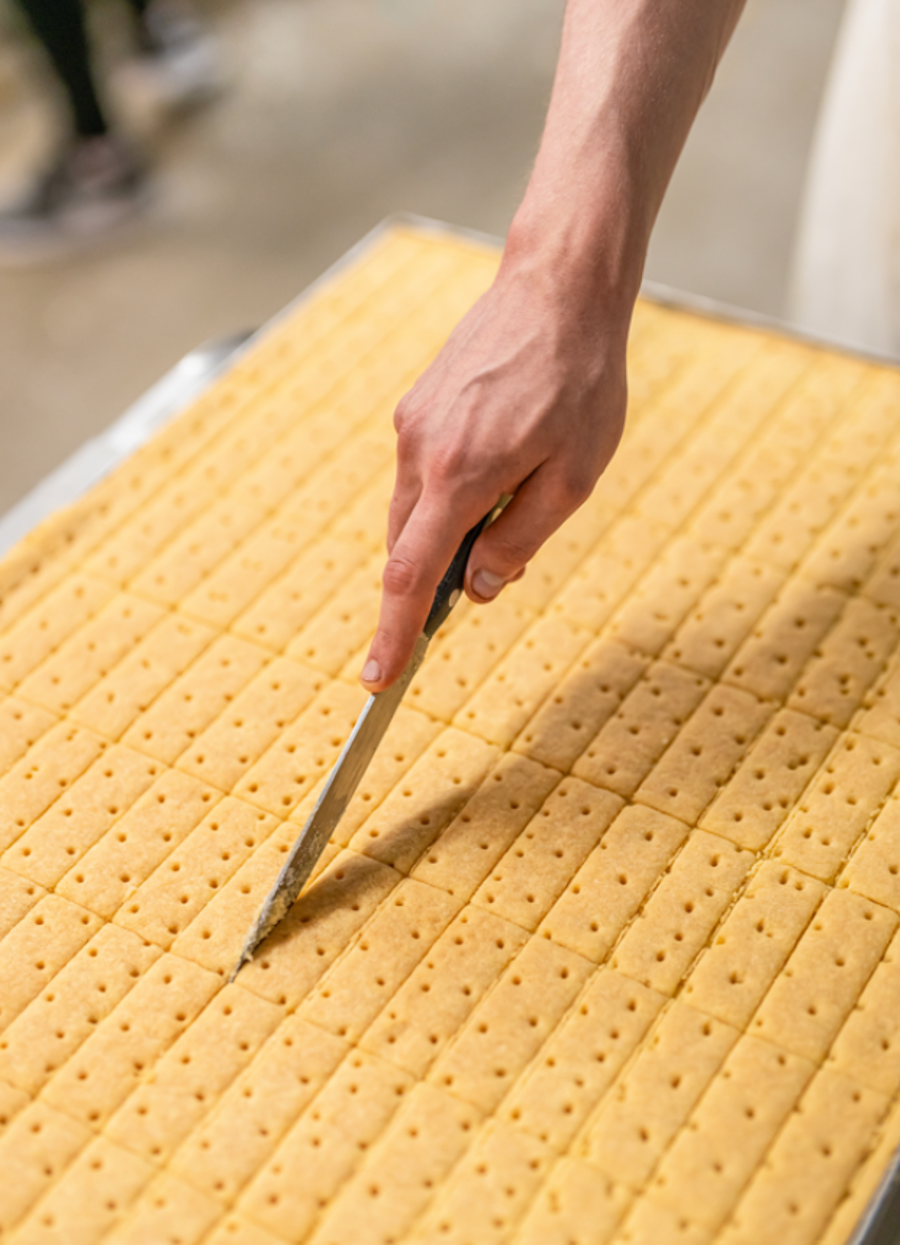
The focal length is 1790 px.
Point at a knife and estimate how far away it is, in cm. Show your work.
Location: (355, 758)
Opposite edges: (229, 980), (503, 497)
Span in pixels = √((503 - 229)² + (980 - 497)²) = 555 px
Actual span ≈ 19.8 cm
Distance = focal length × actual span / span in pixels = 1790 × 19.8 / 555 = 63.9 cm
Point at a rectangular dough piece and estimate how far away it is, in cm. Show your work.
Location: (297, 929)
Opposite edges: (196, 961), (393, 871)
Span in pixels = √((393 - 196)² + (961 - 871)²) = 217 px
Actual span ≈ 7.6 cm
Distance = focal length × actual span / span in pixels = 1790 × 7.6 / 217 = 62.7 cm
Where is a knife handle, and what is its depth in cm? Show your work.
Location: (458, 573)
Opposite edges: (426, 635), (505, 494)
Span in pixels = √((505 - 426)² + (635 - 494)²) = 162 px
Actual span ≈ 5.7 cm
Distance = focal length × actual span / span in pixels = 1790 × 5.7 / 162 = 63.0 cm
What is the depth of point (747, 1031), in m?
0.601
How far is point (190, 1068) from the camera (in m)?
0.595
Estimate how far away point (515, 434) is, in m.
0.613
